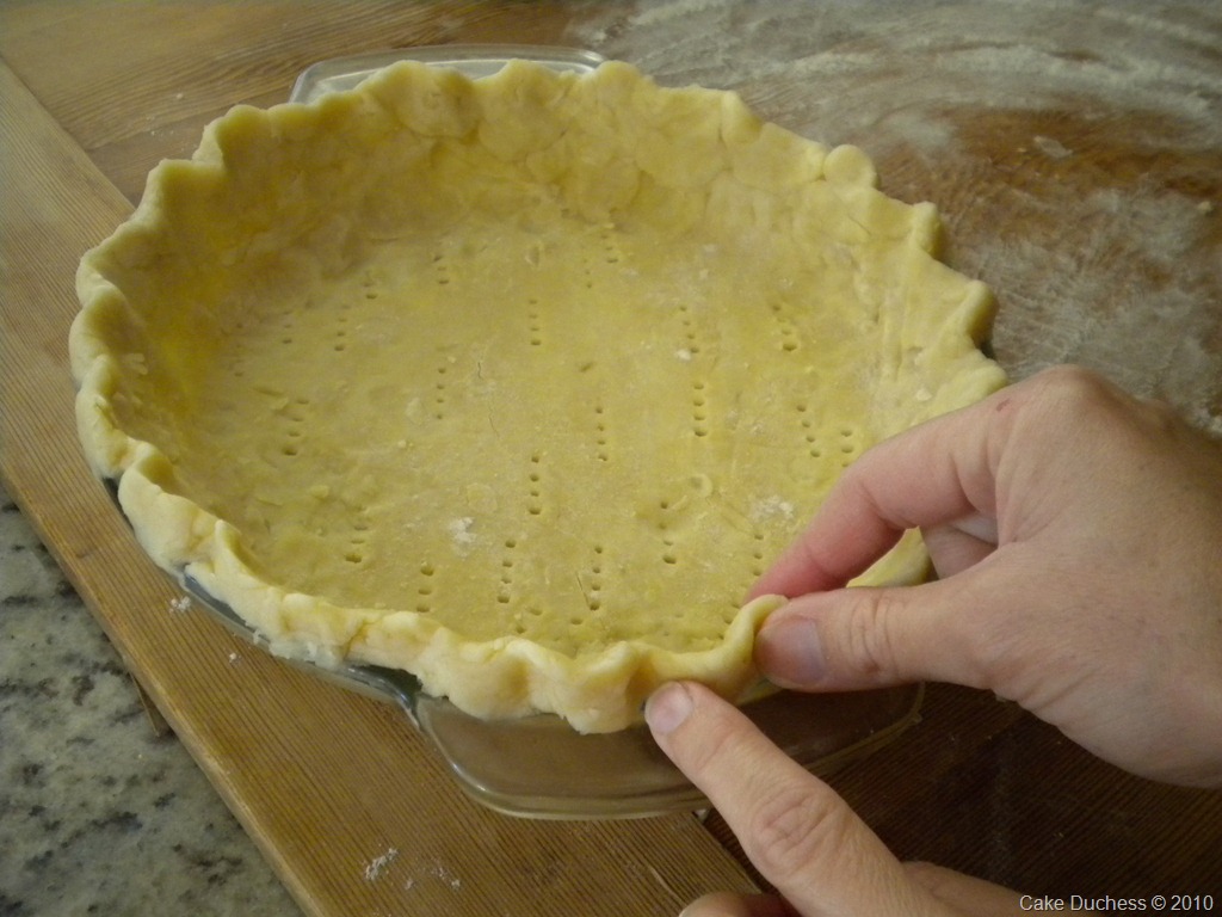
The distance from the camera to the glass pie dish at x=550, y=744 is 39 cm.
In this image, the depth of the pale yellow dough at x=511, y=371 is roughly 48 cm.
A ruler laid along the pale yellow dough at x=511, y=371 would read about 27 cm.
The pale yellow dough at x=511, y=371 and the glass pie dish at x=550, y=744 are 14 cm apart.
